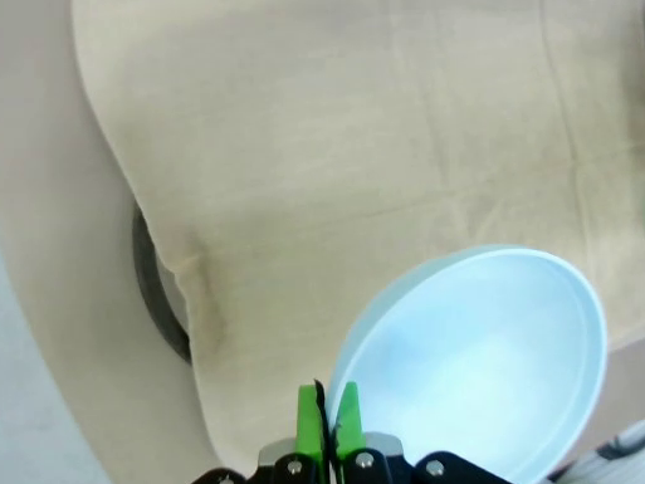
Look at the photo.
Input: Give the depth of the surface at (x=641, y=363) relative to the camera.
Output: It's 41.8 centimetres away.
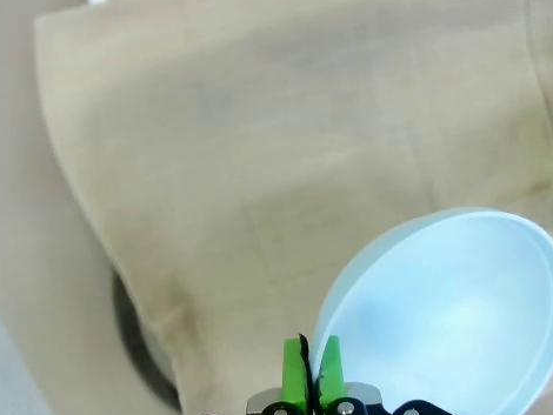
Input: Give the depth of the surface at (x=298, y=223) relative to the camera.
Output: It's 24.2 centimetres away.
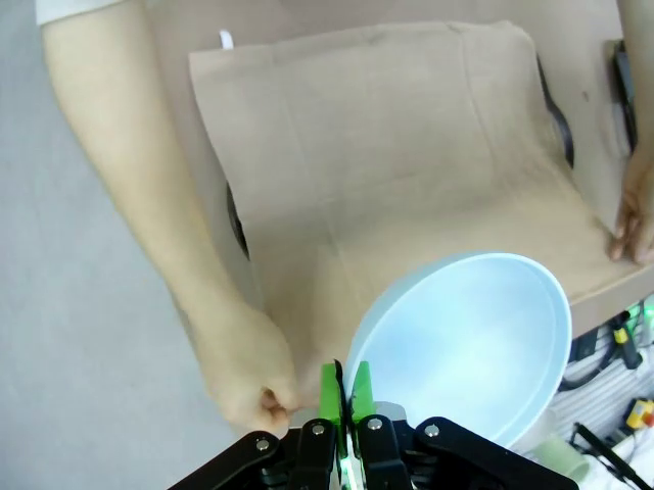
Input: Give the depth of the surface at (x=544, y=84) relative to the camera.
Output: It's 43.2 centimetres away.
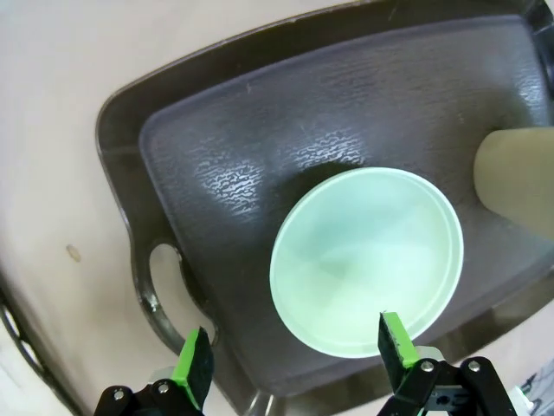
Input: Give the depth of the surface at (x=450, y=120) relative to the camera.
Output: It's 21.1 centimetres away.
